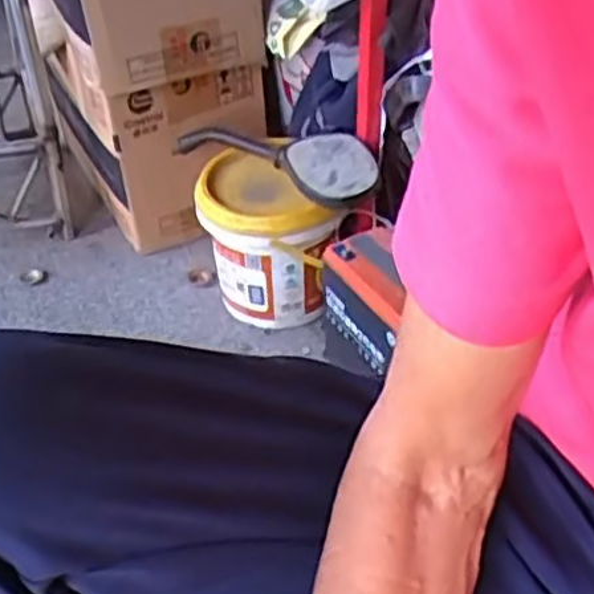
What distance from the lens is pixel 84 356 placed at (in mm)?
324

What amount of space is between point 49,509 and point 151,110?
72.7 centimetres

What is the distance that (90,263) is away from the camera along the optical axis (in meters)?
1.088

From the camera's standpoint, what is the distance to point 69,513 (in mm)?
309

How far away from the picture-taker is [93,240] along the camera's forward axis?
1124 mm

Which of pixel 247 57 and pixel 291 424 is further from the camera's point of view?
pixel 247 57

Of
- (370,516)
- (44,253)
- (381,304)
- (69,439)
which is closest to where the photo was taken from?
(69,439)

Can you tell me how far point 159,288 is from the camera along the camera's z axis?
41.71 inches

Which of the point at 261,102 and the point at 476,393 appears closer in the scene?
the point at 476,393

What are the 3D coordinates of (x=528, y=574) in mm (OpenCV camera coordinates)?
(108, 130, 385)

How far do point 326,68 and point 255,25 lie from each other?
9.7cm

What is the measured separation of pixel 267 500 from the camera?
0.350 metres

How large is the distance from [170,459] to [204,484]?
0.019 m

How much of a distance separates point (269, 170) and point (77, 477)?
0.667 m

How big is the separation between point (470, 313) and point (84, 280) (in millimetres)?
844

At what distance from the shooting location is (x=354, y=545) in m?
0.338

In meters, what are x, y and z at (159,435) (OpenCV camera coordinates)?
(-0.054, 0.055, 0.326)

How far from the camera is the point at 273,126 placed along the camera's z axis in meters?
1.070

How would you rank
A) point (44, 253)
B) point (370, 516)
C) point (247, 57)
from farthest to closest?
point (44, 253) > point (247, 57) > point (370, 516)

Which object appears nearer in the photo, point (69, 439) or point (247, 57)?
point (69, 439)

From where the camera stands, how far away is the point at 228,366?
364mm

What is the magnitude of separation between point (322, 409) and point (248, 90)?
72.6 cm

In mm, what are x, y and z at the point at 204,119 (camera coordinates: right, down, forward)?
(-112, -215, 1020)
